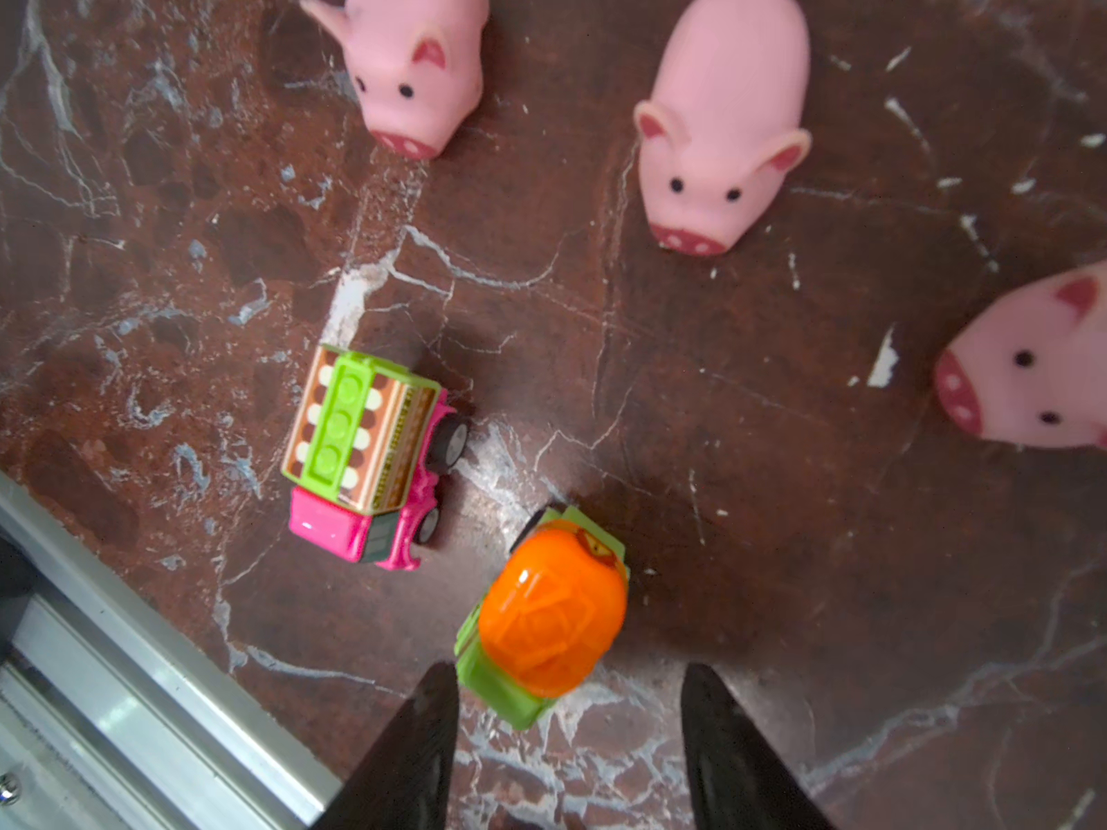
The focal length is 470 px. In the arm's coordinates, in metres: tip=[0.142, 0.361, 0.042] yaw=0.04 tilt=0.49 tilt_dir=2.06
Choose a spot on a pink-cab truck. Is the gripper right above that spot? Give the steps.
Pink-cab truck: pixel (380, 434)
Where the gripper would land: (558, 685)
Error right in the picture: about -0.037 m
Error up in the picture: about 0.047 m
Picture right, in the arm's axes = (cos(yaw), sin(yaw)) = (cos(0.04), sin(0.04)) = (0.999, 0.040)
Picture up, in the arm's axes = (-sin(yaw), cos(yaw)) = (-0.040, 0.999)
Move = error right * picture right + error up * picture up = -0.037 * (0.999, 0.040) + 0.047 * (-0.040, 0.999) = (-0.039, 0.045) m
Goal = tip + move = (0.142, 0.361) + (-0.039, 0.045) = (0.103, 0.406) m
Distance to move = sqrt((-0.039)^2 + 0.045^2) = 0.060 m
Lined up (within 0.02 m)? 0.060 >= 0.02, so no
